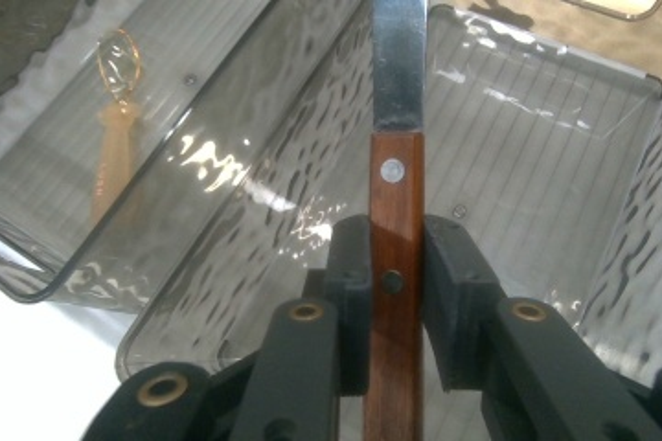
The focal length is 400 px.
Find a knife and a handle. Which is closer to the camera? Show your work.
Knife: pixel (394, 397), depth ≈ 8.3 cm
Handle: pixel (120, 114), depth ≈ 23.5 cm
Depths: 8.3 < 23.5
Answer: knife
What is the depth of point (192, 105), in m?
0.16
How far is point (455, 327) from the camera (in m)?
0.07
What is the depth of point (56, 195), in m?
0.23
